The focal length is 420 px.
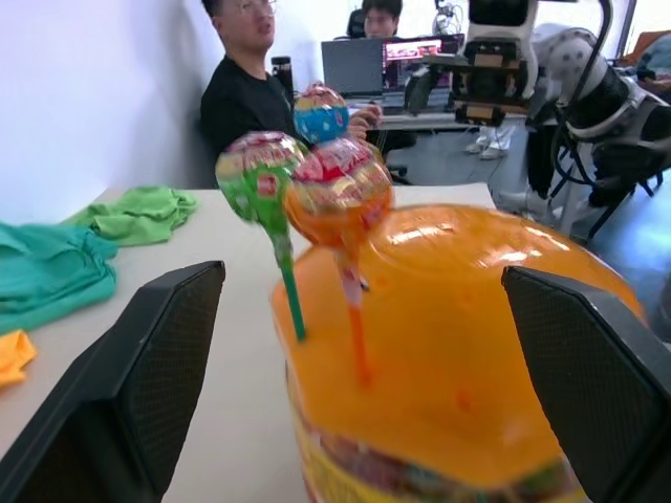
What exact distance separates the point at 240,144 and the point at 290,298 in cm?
7.1

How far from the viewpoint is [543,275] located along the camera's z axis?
0.092 m

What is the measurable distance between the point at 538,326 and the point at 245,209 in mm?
128

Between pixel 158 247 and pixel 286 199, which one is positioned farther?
pixel 158 247

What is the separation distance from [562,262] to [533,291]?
0.295 ft

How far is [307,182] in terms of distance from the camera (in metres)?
0.144

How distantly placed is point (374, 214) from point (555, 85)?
1.011 feet

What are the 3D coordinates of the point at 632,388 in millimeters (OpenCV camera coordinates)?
(44, 20, 60)

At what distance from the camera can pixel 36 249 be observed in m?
0.572

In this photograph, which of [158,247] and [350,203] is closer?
[350,203]

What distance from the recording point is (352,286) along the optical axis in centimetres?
15.3

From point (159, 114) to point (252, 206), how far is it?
955mm

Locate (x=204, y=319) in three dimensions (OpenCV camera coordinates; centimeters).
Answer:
(-2.6, 1.4, 8.7)

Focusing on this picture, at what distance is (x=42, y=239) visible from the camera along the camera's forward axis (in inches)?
22.80

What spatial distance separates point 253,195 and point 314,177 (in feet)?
0.131

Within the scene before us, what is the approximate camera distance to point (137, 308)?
7.1 cm

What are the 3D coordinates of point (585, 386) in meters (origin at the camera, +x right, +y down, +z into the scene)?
(0.044, 0.023, 0.070)

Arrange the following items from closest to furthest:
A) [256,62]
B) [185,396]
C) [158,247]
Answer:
[185,396]
[158,247]
[256,62]

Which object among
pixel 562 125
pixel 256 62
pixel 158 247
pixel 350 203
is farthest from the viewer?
pixel 256 62

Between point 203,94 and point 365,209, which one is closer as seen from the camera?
point 365,209

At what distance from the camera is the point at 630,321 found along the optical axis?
0.221ft

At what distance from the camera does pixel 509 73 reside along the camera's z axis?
1.099ft

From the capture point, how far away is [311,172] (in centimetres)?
14.7
